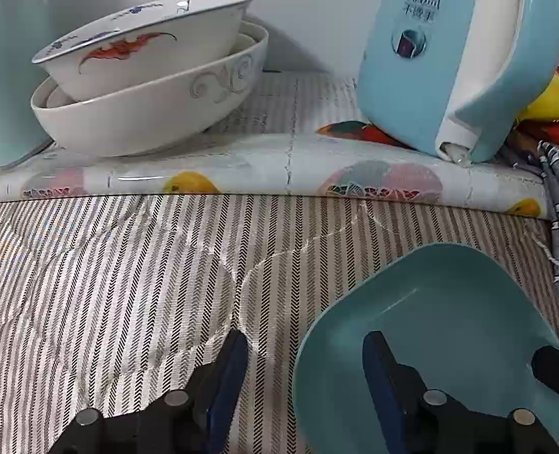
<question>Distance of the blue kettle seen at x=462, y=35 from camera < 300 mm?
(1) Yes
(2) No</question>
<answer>(1)</answer>
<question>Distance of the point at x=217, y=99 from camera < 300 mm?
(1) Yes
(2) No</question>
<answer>(1)</answer>
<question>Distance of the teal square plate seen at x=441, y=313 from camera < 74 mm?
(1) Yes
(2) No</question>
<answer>(2)</answer>
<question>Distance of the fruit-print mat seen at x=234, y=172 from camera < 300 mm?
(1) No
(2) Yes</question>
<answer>(2)</answer>
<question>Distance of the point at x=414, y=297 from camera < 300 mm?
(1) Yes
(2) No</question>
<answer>(1)</answer>
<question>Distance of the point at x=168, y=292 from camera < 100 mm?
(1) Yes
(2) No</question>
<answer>(2)</answer>
